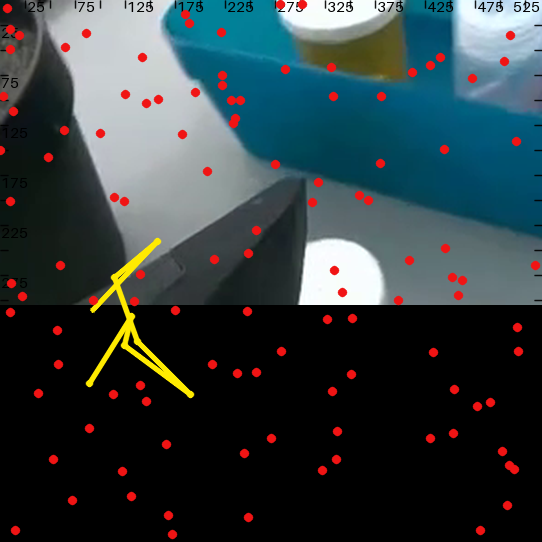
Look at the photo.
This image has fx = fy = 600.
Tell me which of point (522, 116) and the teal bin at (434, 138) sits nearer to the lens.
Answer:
point (522, 116)
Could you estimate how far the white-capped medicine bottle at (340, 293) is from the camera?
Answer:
137 millimetres
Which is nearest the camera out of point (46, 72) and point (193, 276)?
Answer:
point (193, 276)
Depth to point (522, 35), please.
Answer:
185 millimetres
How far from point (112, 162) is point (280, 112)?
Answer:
95 millimetres
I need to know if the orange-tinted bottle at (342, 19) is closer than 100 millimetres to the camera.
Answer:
no
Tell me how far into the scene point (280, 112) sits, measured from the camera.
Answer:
215 millimetres
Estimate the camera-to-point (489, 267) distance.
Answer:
196 millimetres
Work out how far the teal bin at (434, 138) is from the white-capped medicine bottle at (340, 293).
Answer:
66 millimetres
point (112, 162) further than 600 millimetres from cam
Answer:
no
